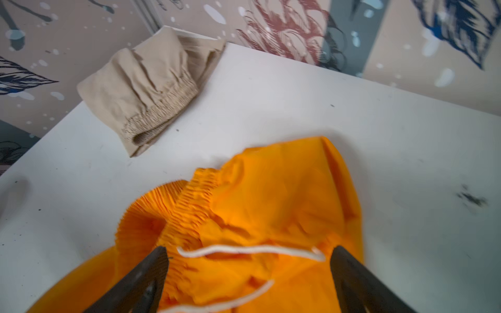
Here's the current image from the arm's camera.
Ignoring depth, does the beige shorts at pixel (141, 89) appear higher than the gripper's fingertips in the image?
Yes
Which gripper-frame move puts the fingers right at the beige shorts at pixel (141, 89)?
Left: 21.4 centimeters, up: 3.6 centimeters, forward: 31.1 centimeters
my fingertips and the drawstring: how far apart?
9.9 centimeters
